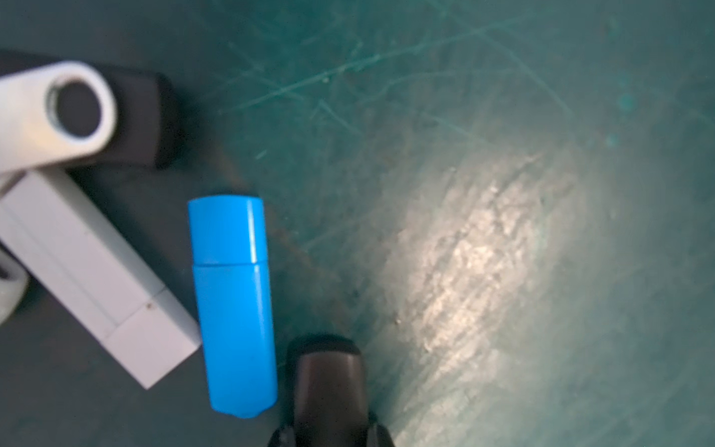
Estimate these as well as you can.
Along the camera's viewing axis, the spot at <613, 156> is 8.3 cm out.
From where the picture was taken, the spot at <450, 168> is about 8.2 cm away.
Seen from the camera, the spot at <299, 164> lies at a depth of 8.0 cm.
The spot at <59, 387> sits 8.8 cm from the camera.
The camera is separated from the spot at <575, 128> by 8.1 cm.
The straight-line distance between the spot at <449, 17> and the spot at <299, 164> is 4.5 cm.
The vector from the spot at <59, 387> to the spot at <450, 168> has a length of 11.8 cm.
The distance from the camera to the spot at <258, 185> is 8.0 cm.
